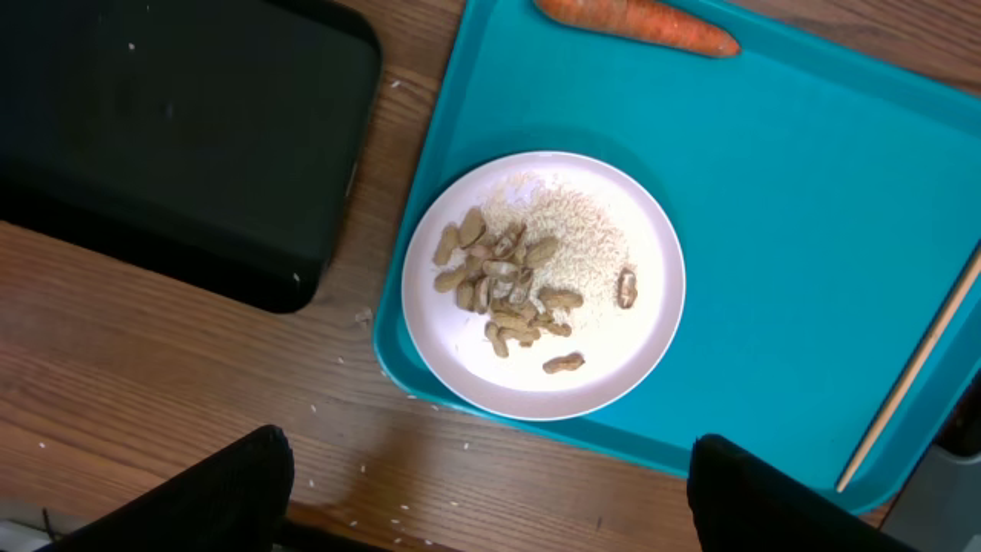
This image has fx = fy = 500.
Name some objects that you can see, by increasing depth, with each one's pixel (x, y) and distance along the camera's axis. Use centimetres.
black tray: [212, 144]; 32.2 cm
blue tray: [822, 198]; 32.9 cm
wooden chopstick: [960, 293]; 34.2 cm
white plate: [449, 341]; 35.4 cm

